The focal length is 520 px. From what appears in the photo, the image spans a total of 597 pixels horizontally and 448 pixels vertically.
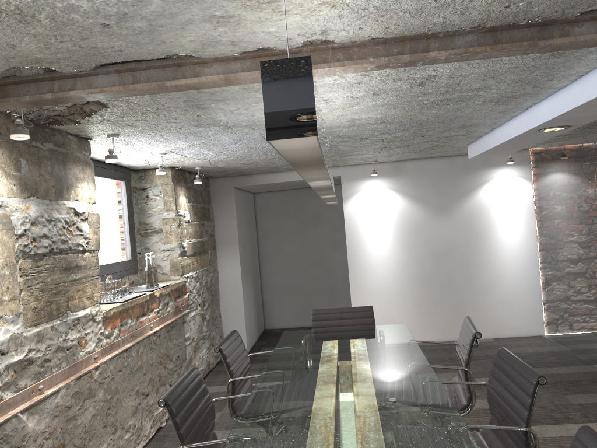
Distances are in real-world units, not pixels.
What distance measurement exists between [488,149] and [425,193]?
1.63 meters

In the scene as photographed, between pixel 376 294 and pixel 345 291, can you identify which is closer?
pixel 376 294

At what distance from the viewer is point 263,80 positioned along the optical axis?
72 cm

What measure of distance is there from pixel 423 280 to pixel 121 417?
3.79 m

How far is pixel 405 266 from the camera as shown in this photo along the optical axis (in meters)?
6.07

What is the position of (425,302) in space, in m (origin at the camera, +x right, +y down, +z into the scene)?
(1.49, 0.92, 6.05)

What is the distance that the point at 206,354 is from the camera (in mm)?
5420

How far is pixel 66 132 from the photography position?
300 centimetres

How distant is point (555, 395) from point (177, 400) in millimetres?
3182

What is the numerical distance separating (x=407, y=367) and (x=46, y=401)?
6.07ft

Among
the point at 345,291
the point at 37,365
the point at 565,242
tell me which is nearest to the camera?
the point at 37,365

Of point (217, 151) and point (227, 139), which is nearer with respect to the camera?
point (227, 139)

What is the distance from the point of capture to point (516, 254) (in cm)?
596

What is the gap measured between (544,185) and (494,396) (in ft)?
12.7

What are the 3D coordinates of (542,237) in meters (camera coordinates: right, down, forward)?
(2.72, 0.15, 5.77)

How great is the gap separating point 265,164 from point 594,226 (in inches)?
123

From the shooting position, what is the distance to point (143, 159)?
432cm

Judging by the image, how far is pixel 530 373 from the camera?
6.89 ft

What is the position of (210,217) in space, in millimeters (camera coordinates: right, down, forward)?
(-1039, -79, 6123)

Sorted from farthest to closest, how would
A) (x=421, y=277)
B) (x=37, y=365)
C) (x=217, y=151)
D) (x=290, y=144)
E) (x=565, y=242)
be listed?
(x=421, y=277), (x=565, y=242), (x=217, y=151), (x=37, y=365), (x=290, y=144)

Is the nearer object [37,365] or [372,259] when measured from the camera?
[37,365]

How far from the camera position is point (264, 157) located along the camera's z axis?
15.7 ft

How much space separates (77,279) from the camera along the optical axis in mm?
2994
